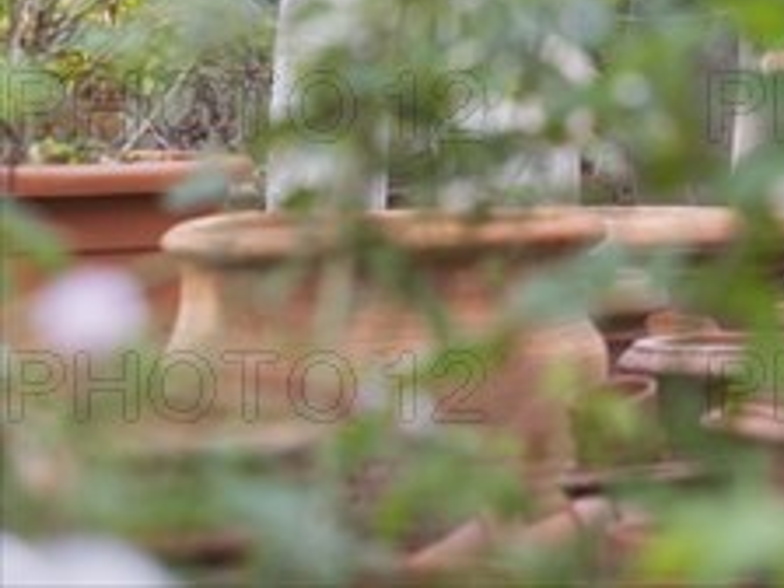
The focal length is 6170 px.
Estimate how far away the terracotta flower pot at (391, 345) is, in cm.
424.7
